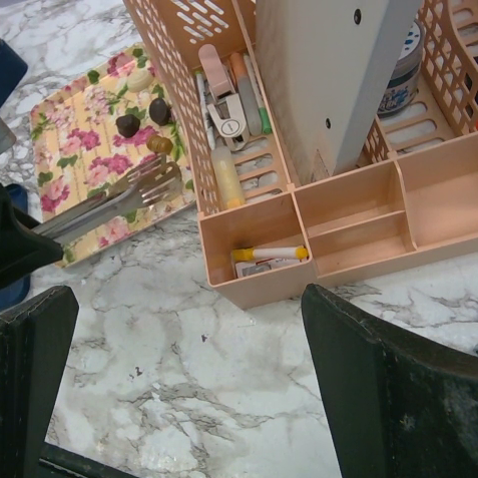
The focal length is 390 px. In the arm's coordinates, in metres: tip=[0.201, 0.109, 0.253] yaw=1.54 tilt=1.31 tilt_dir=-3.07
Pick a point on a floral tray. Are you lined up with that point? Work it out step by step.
Floral tray: pixel (82, 154)
Where the gripper would land, going straight down: (291, 365)
Gap right in the picture ~ -0.255 m
Gap up in the picture ~ 0.292 m
Picture right, in the arm's axes = (cos(yaw), sin(yaw)) = (cos(1.54), sin(1.54)) = (0.031, 1.000)
Picture up, in the arm's axes = (-sin(yaw), cos(yaw)) = (-1.000, 0.031)
Move = gap right * picture right + gap up * picture up = -0.255 * (0.031, 1.000) + 0.292 * (-1.000, 0.031) = (-0.300, -0.246) m
Target = tip + move = (0.201, 0.109) + (-0.300, -0.246) = (-0.099, -0.137) m
Distance to move = sqrt((-0.300)**2 + (-0.246)**2) = 0.388 m
Lined up (within 0.02 m)? 0.388 >= 0.02, so no
